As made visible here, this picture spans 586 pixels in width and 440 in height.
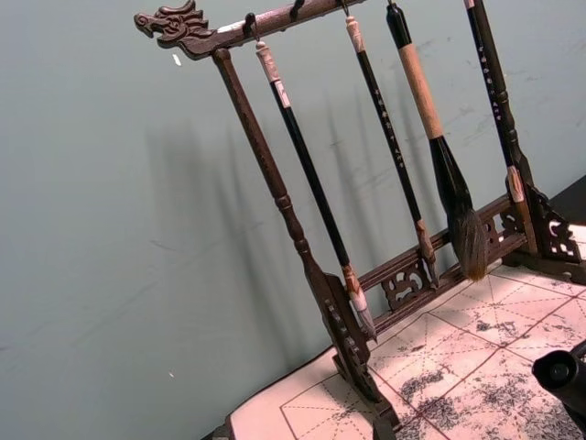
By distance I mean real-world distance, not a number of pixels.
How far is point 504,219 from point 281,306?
323 mm

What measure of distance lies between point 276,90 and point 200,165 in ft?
0.555

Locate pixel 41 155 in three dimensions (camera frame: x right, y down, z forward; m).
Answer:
(-0.290, -0.068, 0.409)

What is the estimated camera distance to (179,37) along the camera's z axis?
29.1 centimetres

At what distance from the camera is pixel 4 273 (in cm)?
40.7

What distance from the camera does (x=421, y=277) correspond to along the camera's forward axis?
0.411m

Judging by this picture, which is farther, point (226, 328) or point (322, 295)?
point (226, 328)

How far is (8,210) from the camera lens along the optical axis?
0.403 m

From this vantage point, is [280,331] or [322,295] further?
[280,331]

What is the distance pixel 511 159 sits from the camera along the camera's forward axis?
0.415 meters

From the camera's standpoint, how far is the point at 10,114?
1.301 ft

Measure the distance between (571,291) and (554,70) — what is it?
0.424m

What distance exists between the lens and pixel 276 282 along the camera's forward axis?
517mm

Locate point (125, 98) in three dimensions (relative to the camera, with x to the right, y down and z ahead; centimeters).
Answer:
(-20.4, -14.0, 43.4)

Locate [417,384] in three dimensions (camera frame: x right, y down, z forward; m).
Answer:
(0.138, 0.192, 0.404)

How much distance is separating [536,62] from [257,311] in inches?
24.58

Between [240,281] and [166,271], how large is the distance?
9.9cm

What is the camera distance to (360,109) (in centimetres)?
52.3

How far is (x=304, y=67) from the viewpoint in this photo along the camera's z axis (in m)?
0.489

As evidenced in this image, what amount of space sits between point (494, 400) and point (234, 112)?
0.440 metres
